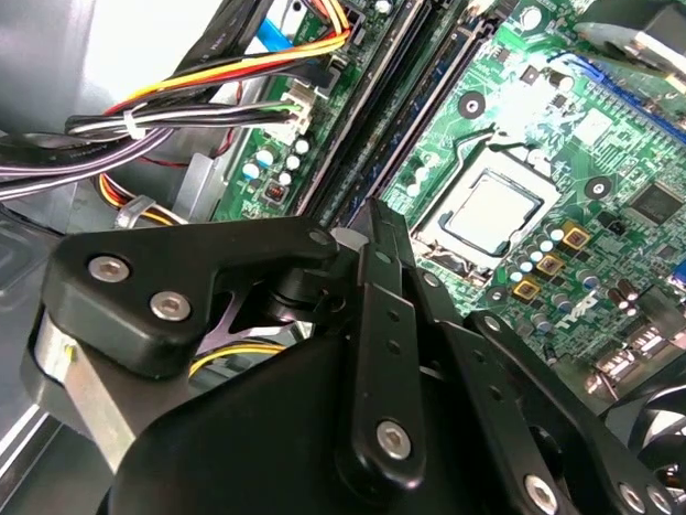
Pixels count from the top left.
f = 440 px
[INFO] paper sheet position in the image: paper sheet not found
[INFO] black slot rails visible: YES
